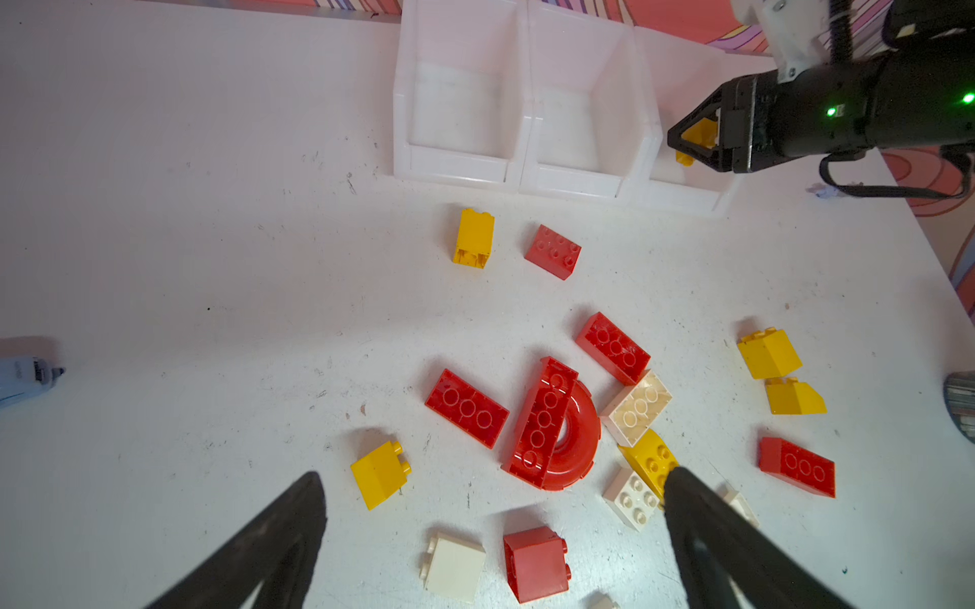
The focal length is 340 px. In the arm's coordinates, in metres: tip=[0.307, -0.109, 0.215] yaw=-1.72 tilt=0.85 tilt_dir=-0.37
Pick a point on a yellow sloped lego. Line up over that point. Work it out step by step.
Yellow sloped lego: at (651, 460)
Spot straight below the gripper: (431, 454)
Error right in the picture ≈ 0.191 m
Error up in the picture ≈ -0.006 m
Picture right, in the arm's axes = (cos(yaw), sin(yaw)) = (cos(-1.72), sin(-1.72)) = (-0.149, -0.989)
Picture up, in the arm's axes = (-sin(yaw), cos(yaw)) = (0.989, -0.149)
Move = error right × picture right + error up × picture up = 0.191 × (-0.149, -0.989) + (-0.006) × (0.989, -0.149) = (-0.034, -0.188) m
Goal = tip + move = (0.307, -0.109) + (-0.034, -0.188) = (0.273, -0.297) m
Distance to move = √((-0.034)² + (-0.188)²) = 0.191 m
Lined up already (within 0.02 m)? 0.191 ≥ 0.02, so no
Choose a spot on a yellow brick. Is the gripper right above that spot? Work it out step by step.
Yellow brick: at (767, 349)
Spot straight below the gripper: (431, 454)
Error right in the picture ≈ 0.335 m
Error up in the picture ≈ 0.090 m
Picture right, in the arm's axes = (cos(yaw), sin(yaw)) = (cos(-1.72), sin(-1.72)) = (-0.149, -0.989)
Picture up, in the arm's axes = (-sin(yaw), cos(yaw)) = (0.989, -0.149)
Move = error right × picture right + error up × picture up = 0.335 × (-0.149, -0.989) + 0.090 × (0.989, -0.149) = (0.039, -0.345) m
Goal = tip + move = (0.307, -0.109) + (0.039, -0.345) = (0.346, -0.454) m
Distance to move = √(0.039² + (-0.345)²) = 0.347 m
Lined up (within 0.02 m)? 0.347 ≥ 0.02, so no
